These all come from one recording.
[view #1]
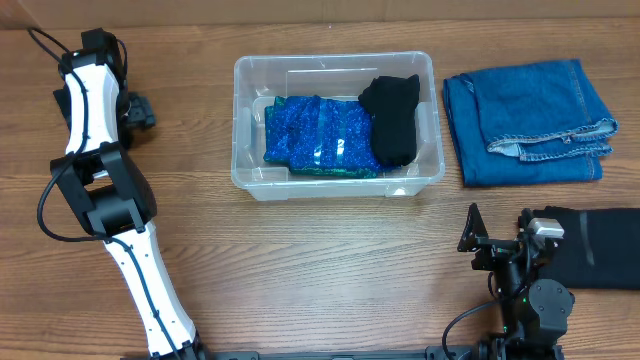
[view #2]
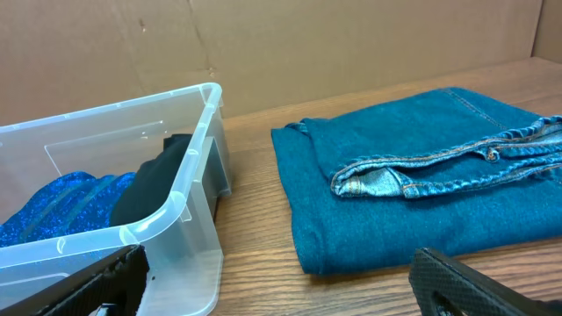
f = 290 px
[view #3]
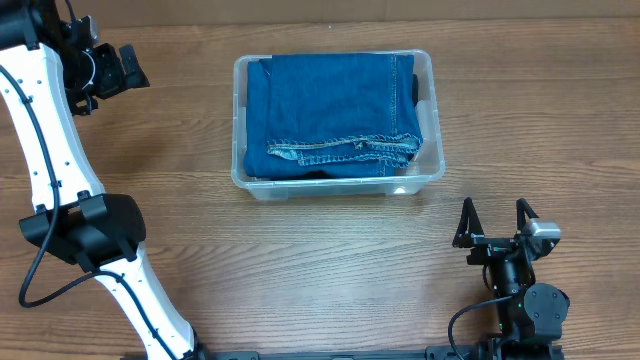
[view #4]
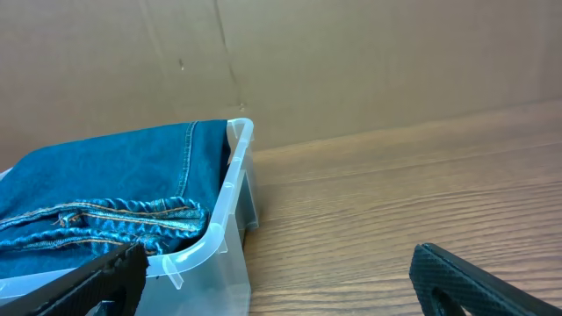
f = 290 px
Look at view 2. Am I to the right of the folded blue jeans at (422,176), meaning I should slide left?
no
